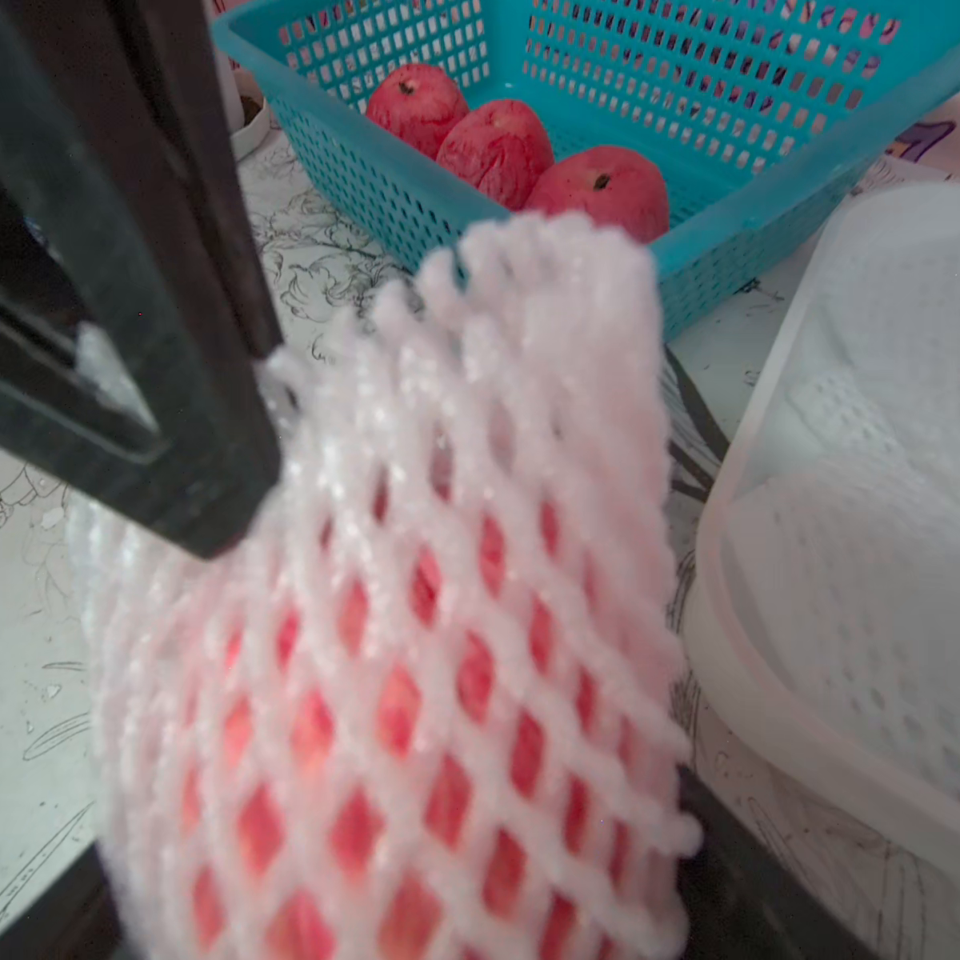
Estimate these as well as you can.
How much lateral travel brings the tool tip in line with the teal basket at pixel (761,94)? A rough figure will do.
Roughly 0.19 metres to the right.

Does the red apple at pixel (606,182) lie on the left-hand or right-hand side of the gripper?
I'd say right.

Up or down, and how much, to bring the fingers in line with the teal basket in the wrist camera picture? A rough figure will do.
The teal basket is 0.13 metres up.

